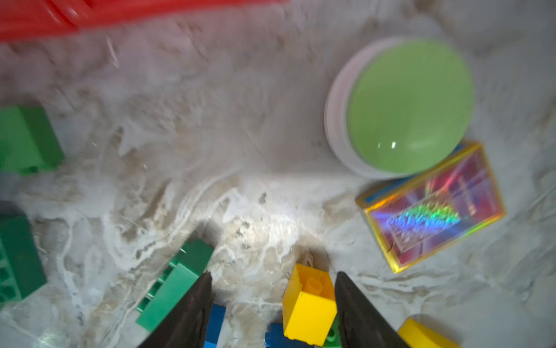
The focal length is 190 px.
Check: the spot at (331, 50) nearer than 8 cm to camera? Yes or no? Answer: no
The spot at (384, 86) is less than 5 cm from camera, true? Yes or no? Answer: no
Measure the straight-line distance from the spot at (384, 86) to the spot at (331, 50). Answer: 4.8 cm
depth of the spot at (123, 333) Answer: 18.9 cm
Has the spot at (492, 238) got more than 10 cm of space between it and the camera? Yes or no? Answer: yes
